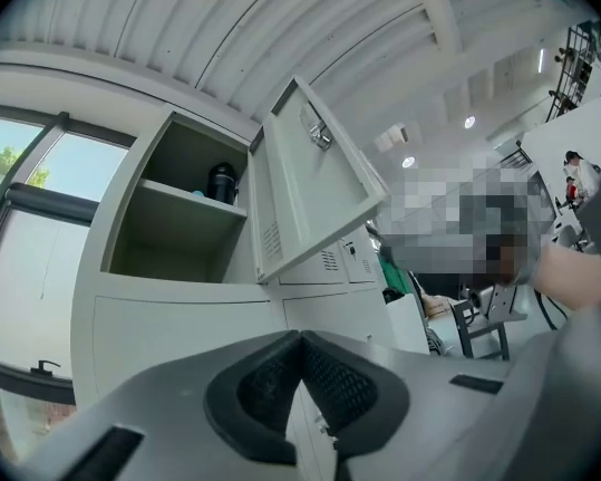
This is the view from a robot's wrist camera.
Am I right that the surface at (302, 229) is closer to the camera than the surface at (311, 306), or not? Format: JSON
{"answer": true}
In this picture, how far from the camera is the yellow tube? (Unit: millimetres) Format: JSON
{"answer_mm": null}
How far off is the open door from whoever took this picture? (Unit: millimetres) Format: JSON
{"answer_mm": 218}
